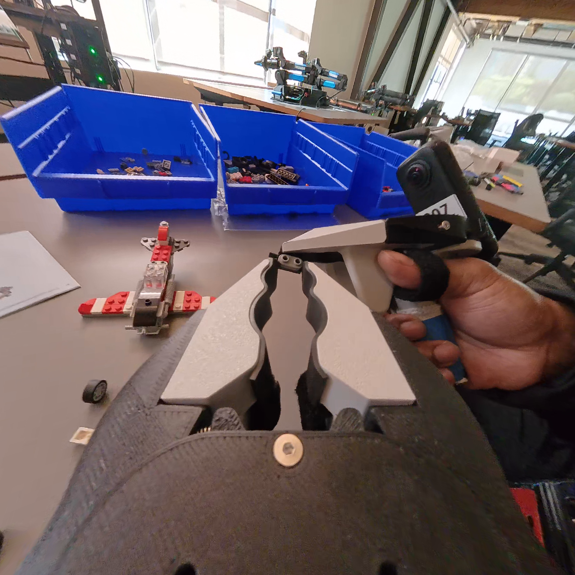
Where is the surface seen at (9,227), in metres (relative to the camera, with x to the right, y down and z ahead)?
(-0.318, -0.069, 0.275)

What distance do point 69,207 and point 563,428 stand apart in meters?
0.551

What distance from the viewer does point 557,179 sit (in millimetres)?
3648

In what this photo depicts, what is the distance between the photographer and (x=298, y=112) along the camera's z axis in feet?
5.277

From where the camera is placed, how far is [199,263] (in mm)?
285

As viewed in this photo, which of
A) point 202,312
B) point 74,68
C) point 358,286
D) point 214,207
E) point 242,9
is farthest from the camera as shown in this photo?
point 242,9

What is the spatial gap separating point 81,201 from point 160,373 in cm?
35.8

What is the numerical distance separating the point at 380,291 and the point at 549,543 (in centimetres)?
19.0

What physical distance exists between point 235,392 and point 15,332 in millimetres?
231

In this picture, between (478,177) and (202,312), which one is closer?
(202,312)

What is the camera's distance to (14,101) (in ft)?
4.925

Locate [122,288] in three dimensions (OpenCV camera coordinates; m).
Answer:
(-0.162, 0.001, 0.237)

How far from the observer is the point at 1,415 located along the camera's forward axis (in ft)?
0.485

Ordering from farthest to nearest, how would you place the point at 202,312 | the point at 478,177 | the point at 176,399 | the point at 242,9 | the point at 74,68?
the point at 242,9 → the point at 74,68 → the point at 478,177 → the point at 202,312 → the point at 176,399

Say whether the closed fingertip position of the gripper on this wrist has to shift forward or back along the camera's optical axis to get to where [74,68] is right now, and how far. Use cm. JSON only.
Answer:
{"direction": "forward", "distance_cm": 86.1}

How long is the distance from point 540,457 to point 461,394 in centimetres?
6.2

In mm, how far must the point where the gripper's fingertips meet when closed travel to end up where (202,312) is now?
73

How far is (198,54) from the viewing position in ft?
8.149

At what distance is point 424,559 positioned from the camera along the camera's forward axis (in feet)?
0.124

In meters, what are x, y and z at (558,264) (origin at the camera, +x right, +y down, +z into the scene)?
(1.981, -0.170, 1.766)

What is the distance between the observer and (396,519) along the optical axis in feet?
0.136

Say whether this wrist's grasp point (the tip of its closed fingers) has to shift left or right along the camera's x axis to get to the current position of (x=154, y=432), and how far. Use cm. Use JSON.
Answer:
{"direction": "left", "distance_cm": 3.2}

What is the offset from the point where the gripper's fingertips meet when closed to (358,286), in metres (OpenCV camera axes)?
(0.045, 0.015, 0.001)

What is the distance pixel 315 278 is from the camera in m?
0.114

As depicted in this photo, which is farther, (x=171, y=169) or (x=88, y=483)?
(x=171, y=169)
